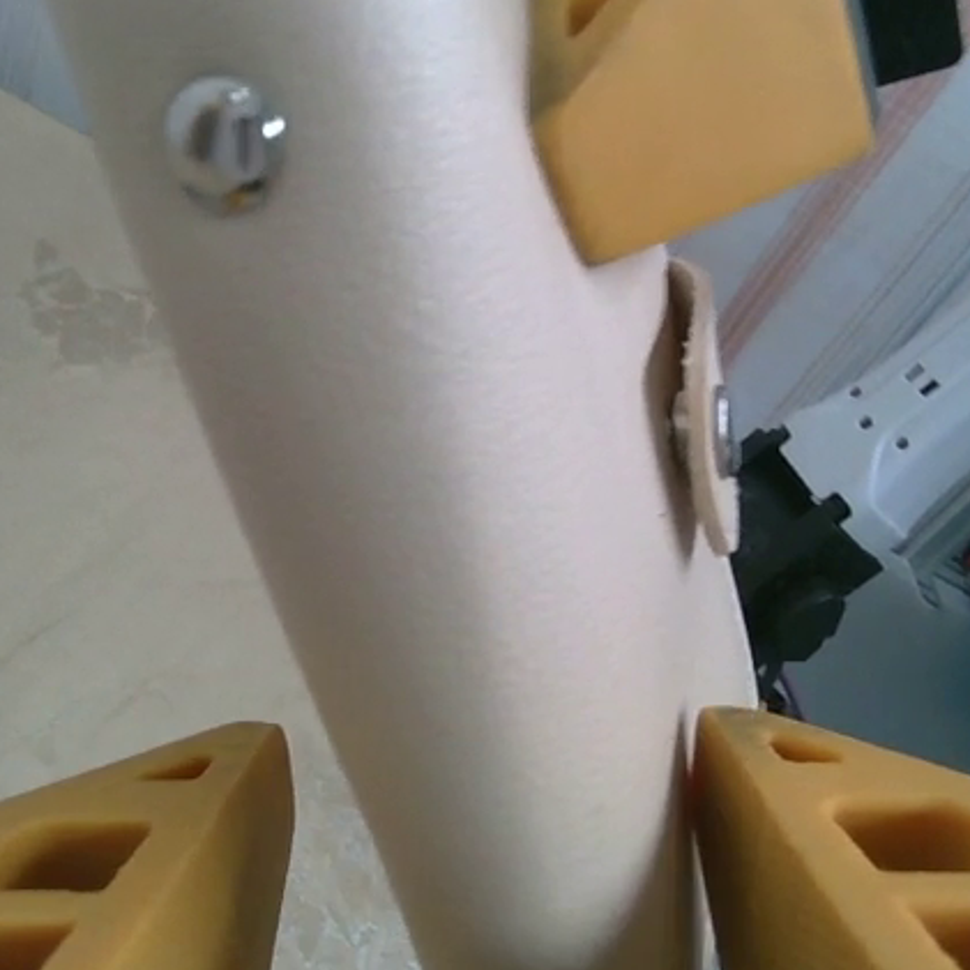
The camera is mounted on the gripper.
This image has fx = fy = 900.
What is the fingertip distance to the card holder located at (438,475) in inches? Round it. Number only.
Answer:
2
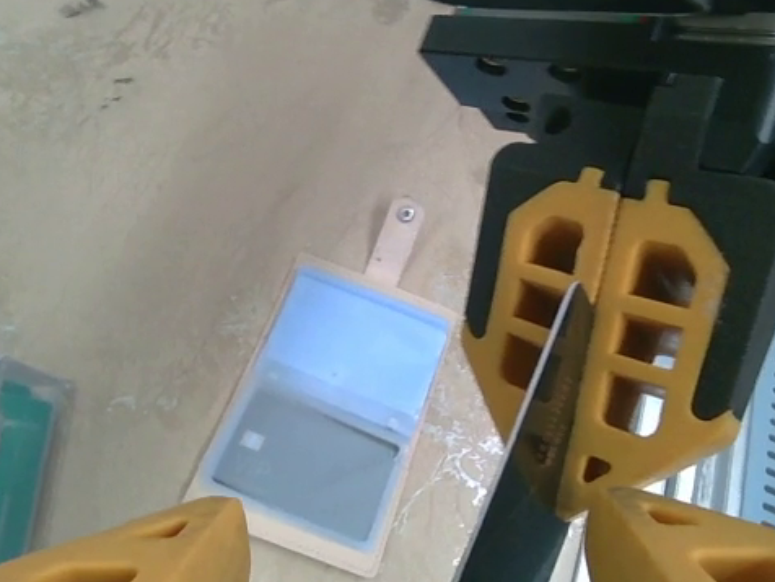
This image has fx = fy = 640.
What is the fingertip distance to the grey card located at (306,468) in inches? Round it. Number only.
Answer:
10
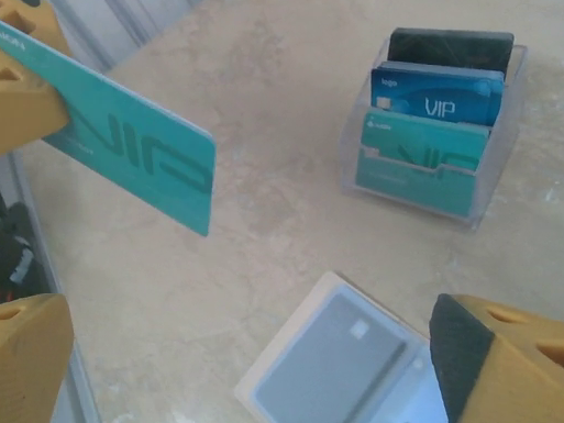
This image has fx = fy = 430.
What is the fingertip distance to the grey card located at (334,365) in inches? Round it. Number only.
Answer:
8
